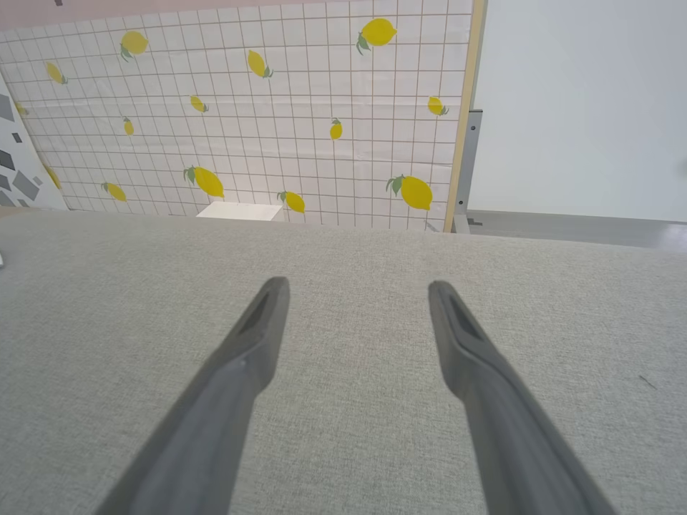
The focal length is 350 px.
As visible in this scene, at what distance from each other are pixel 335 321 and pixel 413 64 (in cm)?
64.0

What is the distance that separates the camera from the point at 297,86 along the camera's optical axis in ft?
2.586

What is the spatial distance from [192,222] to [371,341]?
303 mm

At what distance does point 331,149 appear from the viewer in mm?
852

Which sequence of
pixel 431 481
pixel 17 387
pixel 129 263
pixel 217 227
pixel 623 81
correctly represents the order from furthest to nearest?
pixel 623 81
pixel 217 227
pixel 129 263
pixel 17 387
pixel 431 481

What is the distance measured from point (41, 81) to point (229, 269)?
1015 millimetres

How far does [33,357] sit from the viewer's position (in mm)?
263

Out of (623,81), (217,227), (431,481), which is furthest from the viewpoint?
(623,81)

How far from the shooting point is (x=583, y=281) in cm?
32.5

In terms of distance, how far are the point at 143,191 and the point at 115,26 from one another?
16.88 inches

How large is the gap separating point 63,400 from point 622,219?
1.224m

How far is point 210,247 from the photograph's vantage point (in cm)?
38.8

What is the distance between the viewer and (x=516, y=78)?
833mm

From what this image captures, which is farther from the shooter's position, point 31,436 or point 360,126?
point 360,126

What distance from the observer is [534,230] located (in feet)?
3.373

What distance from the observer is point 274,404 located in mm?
223

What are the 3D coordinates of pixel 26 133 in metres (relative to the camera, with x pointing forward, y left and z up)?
(1.013, 0.941, 0.369)

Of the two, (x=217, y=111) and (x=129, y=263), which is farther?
(x=217, y=111)

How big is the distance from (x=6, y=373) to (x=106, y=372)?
0.260ft

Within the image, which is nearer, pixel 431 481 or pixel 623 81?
pixel 431 481

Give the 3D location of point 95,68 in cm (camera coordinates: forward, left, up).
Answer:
(86.2, 62.1, 47.5)

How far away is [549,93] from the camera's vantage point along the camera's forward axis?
2.739 ft

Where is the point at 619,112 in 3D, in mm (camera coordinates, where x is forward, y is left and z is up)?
(824, -666, 350)
